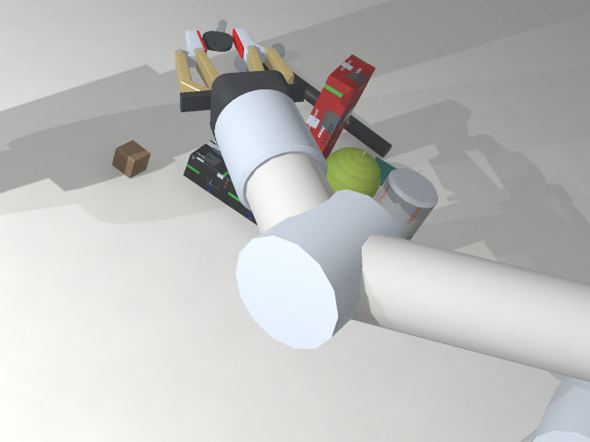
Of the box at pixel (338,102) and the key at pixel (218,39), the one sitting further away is the box.
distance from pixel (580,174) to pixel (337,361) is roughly 81.2 centimetres
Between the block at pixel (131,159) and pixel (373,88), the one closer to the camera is the block at pixel (131,159).
